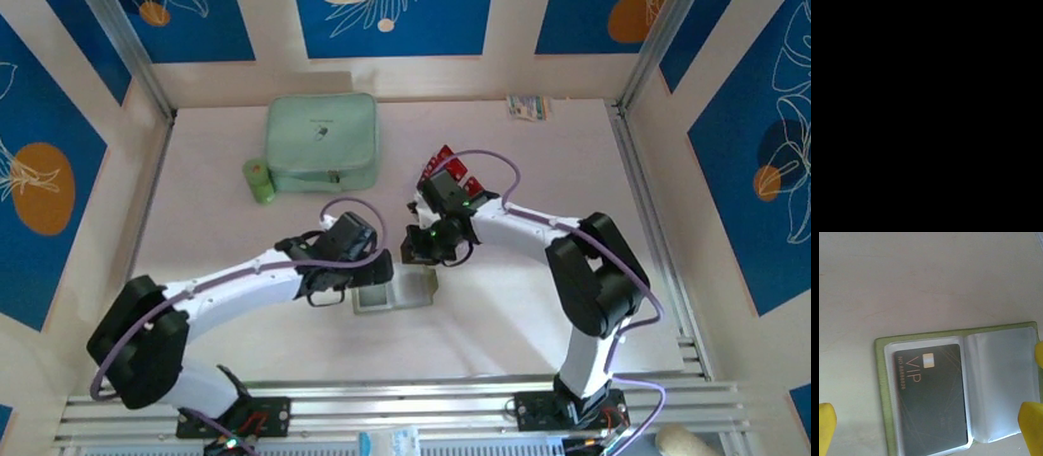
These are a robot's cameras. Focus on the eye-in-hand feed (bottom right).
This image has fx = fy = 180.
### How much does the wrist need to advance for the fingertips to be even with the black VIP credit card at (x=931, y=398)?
45 millimeters.

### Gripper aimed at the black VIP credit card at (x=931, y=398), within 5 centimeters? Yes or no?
Yes.

